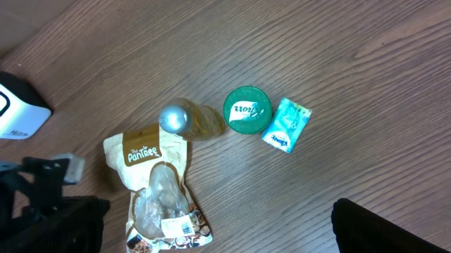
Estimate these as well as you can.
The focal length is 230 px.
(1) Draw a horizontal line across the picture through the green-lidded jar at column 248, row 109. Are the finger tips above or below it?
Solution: below
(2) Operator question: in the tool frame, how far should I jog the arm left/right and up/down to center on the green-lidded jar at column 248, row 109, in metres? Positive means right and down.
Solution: (0.031, 0.033)
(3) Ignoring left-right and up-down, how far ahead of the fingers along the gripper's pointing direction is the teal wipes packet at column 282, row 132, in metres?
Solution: 0.244
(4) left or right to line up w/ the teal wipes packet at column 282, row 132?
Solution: right
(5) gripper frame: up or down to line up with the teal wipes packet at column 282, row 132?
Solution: down
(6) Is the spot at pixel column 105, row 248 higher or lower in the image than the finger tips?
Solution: lower
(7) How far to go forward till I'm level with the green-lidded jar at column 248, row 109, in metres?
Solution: 0.209
